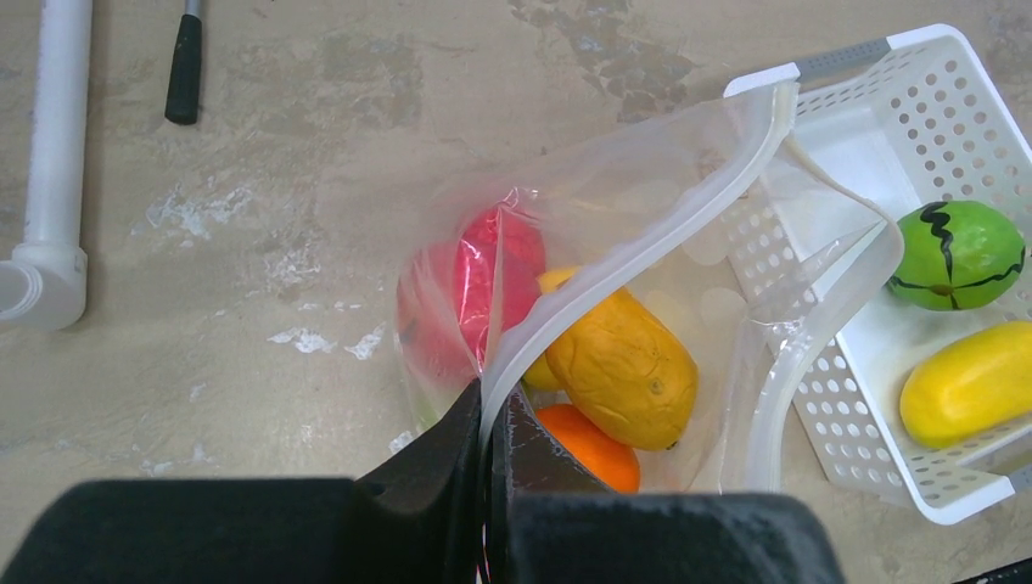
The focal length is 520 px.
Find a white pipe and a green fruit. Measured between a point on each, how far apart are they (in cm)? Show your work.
White pipe: at (44, 270), depth ≈ 29.3 cm
Green fruit: at (962, 264), depth ≈ 34.7 cm
Offset across the image ≈ 56.7 cm
Depth offset = 34.7 - 29.3 = 5.4 cm
Straight-line distance = sqrt(offset across the image^2 + depth offset^2) = sqrt(56.7^2 + 5.4^2) = 57.0 cm
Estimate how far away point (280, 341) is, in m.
0.341
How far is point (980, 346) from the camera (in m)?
0.364
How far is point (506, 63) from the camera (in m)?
0.411
